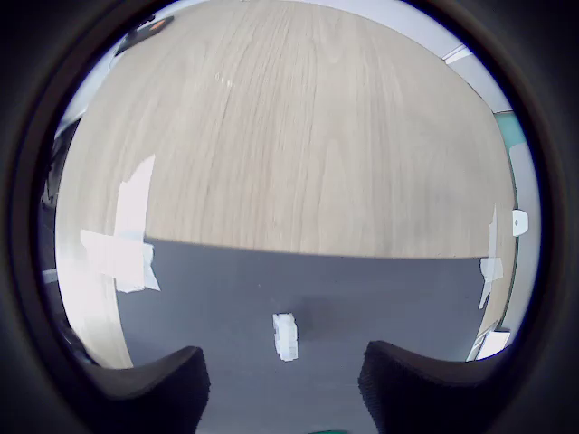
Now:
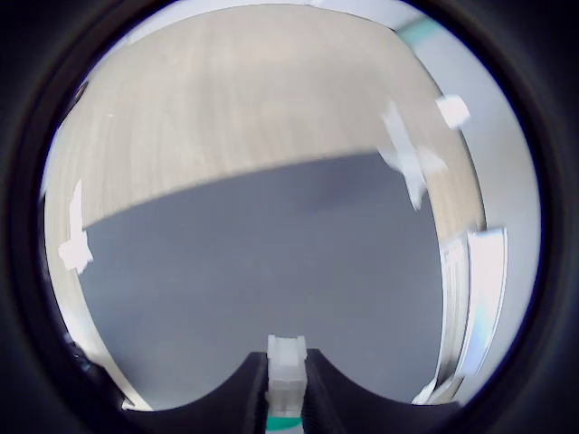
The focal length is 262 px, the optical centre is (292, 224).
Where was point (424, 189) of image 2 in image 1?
[488, 293]
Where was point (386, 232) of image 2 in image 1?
[459, 326]
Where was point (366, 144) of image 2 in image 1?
[477, 249]
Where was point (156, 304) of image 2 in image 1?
[250, 364]
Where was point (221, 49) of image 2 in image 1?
[391, 78]
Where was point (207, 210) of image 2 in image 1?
[359, 285]
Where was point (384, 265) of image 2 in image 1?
[446, 350]
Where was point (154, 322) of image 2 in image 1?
[236, 378]
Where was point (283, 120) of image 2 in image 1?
[441, 208]
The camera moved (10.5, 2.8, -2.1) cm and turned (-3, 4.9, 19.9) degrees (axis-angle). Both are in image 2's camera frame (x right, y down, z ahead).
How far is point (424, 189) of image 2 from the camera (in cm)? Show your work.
In image 1: (488, 293)
Lens distortion: too large to triangulate
Depth: about 24.3 cm
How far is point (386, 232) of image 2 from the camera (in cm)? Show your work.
In image 1: (459, 326)
Lens distortion: too large to triangulate
Depth: about 22.4 cm
